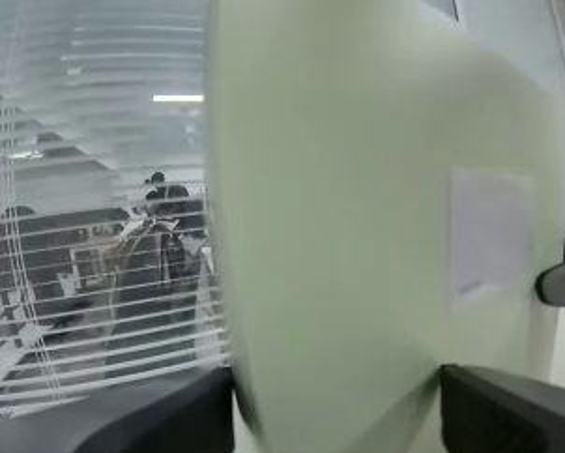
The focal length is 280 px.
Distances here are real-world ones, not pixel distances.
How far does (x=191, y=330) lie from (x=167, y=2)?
19.27 inches

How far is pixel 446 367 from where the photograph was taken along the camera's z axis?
75 mm

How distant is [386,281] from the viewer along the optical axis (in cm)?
7.3

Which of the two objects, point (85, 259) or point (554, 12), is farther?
point (554, 12)

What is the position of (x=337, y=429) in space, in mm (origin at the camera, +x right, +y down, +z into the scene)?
(14, 58, 68)

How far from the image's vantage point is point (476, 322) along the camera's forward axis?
0.089 metres

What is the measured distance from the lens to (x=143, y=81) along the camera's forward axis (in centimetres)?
36.2

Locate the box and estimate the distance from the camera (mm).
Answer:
[367,229], 71 mm

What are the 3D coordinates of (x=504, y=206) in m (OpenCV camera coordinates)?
(0.088, -0.009, 0.092)

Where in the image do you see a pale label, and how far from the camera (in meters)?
(494, 229), 0.090 meters

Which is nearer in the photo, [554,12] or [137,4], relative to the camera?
[137,4]

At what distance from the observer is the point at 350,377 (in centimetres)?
7.0

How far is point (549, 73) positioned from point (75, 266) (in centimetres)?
161.6

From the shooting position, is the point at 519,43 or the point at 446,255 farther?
the point at 519,43

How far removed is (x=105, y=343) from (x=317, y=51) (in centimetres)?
44.5

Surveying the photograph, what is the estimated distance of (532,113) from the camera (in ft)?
0.319

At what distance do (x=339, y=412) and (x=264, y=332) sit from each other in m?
0.035

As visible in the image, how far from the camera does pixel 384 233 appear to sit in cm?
7.2

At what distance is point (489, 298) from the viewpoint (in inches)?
3.57
